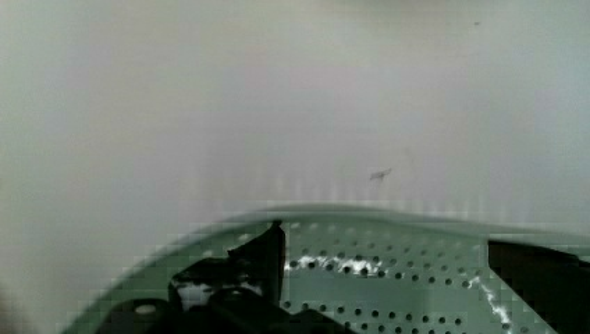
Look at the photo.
the spot at column 550, row 317 distance from viewpoint	13.1 cm
camera depth of the spot at column 543, row 260	13.6 cm
distance the spot at column 550, row 317 to the spot at column 543, row 260	1.7 cm
